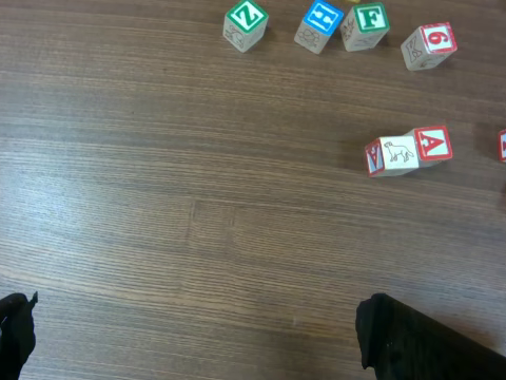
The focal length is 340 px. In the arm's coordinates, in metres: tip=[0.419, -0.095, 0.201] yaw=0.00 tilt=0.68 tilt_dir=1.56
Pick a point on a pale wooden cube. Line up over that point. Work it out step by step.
Pale wooden cube: at (392, 159)
Spot straight below the gripper: (200, 282)
Gap right in the image ≈ 0.162 m
Gap up in the image ≈ 0.102 m
Image right, in the arm's axes = (cos(yaw), sin(yaw)) = (cos(0.00), sin(0.00)) = (1.000, 0.000)
Image up, in the arm's axes = (-sin(yaw), cos(yaw)) = (0.000, 1.000)
Move = gap right * image right + gap up * image up = 0.162 * (1.000, 0.000) + 0.102 * (0.000, 1.000) = (0.162, 0.102) m
Target = tip + move = (0.419, -0.095) + (0.162, 0.102) = (0.581, 0.007) m
Distance to move = sqrt(0.162^2 + 0.102^2) = 0.191 m
Lined up to begin with (within 0.02 m)? 0.191 >= 0.02, so no
